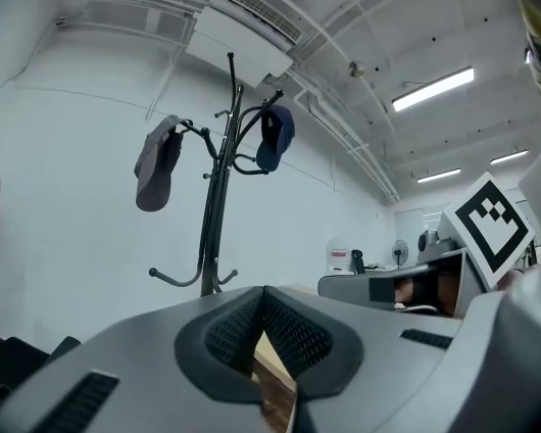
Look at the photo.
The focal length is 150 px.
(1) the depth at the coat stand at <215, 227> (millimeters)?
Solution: It's 385 millimeters away.
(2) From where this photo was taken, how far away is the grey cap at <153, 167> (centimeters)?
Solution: Roughly 29.4 centimeters.
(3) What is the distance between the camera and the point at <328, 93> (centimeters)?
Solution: Roughly 191.2 centimeters.
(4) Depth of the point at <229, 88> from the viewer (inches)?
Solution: Estimated at 59.5 inches.
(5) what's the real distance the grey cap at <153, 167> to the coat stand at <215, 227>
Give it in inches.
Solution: approx 8.3 inches
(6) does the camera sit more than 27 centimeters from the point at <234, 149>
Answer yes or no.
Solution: Yes
